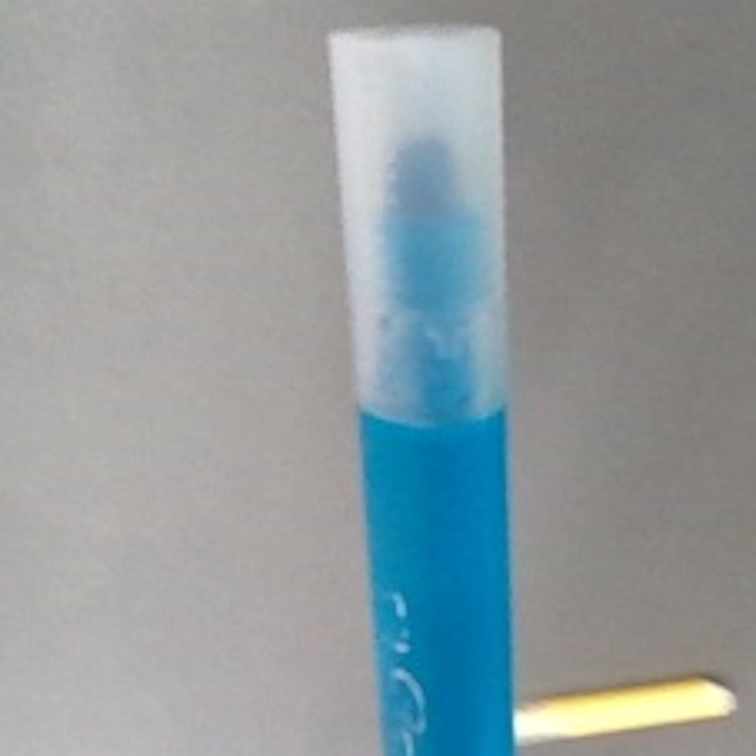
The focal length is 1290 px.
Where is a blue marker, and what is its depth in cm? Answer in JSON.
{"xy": [417, 91], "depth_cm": 11.1}
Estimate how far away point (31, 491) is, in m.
0.57
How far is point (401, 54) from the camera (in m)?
0.11
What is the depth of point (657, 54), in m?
0.47
